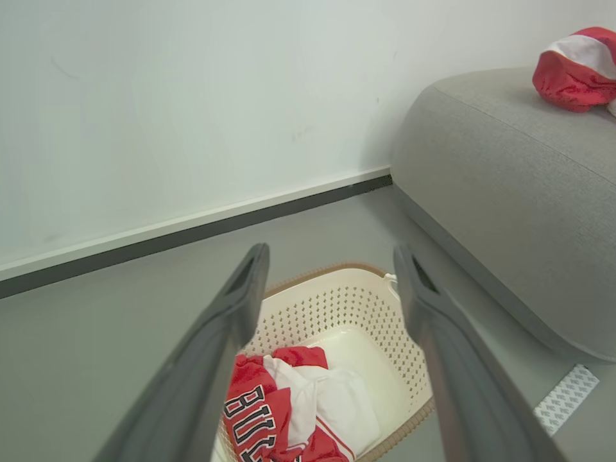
Length of the straight line joining the basket seen at x=359, y=302 and the white patterned strip seen at x=563, y=398 (mm)? Roughly is fine. Number only.
362

Which one is closer up, the basket seen at x=359, y=302 or the point at x=353, y=224?
basket seen at x=359, y=302

Pick the nearer of the point at x=169, y=199 and the point at x=160, y=112.
point at x=160, y=112

Compared with the point at x=578, y=236, is the point at x=262, y=45 closer to the camera? Yes or no?
No.

is the white patterned strip seen at x=563, y=398 further away than 1000 mm from cam
Yes or no?
No.

If you stretched a string from the point at x=262, y=45 straight to the point at x=169, y=199, how long would it be (mm)? Roughly is fine. Number only.
320

